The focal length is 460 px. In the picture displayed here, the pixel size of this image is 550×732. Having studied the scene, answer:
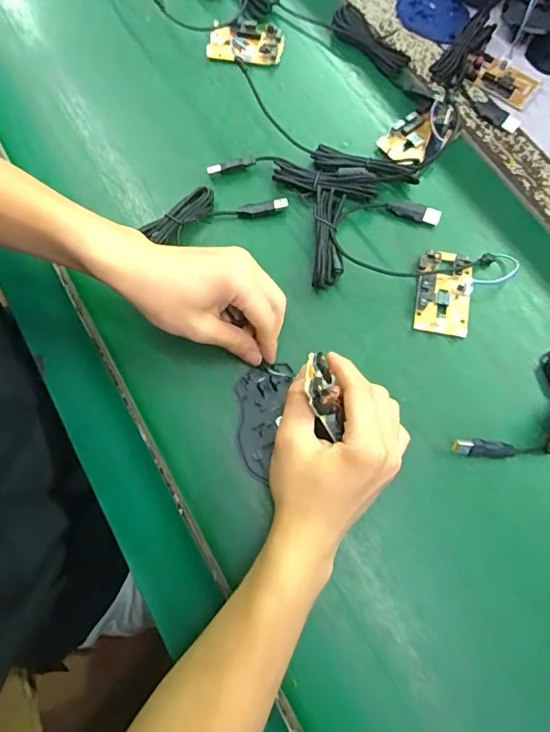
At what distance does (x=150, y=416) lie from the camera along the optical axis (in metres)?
0.390

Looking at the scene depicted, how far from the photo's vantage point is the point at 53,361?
15.66 inches

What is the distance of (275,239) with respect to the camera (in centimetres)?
43.4

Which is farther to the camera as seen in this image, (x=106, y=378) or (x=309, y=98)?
(x=309, y=98)

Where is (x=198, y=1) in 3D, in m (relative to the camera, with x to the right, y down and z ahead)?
(-0.088, -0.421, 0.532)

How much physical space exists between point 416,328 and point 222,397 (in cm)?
17.7

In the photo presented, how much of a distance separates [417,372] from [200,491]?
0.207 m

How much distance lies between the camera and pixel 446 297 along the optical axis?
1.328ft

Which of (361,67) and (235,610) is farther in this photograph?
(361,67)

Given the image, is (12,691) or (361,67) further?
(361,67)

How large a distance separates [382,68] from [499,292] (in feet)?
0.900

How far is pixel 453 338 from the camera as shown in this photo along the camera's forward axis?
399 millimetres

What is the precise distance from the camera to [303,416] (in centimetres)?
31.0

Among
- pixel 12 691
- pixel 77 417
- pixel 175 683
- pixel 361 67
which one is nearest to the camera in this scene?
pixel 175 683

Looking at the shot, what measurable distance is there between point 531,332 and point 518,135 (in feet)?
0.687

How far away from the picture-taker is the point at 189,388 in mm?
393

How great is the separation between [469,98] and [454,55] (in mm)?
56

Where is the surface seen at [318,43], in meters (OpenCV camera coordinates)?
(0.048, -0.354, 0.504)

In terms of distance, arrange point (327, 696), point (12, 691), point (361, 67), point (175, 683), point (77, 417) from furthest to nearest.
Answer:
point (361, 67) → point (12, 691) → point (77, 417) → point (327, 696) → point (175, 683)

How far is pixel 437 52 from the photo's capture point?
48.8 cm

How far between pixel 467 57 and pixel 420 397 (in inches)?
14.57

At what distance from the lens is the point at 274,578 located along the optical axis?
29.5cm

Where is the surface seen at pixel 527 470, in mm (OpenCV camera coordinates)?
(200, 83, 365)
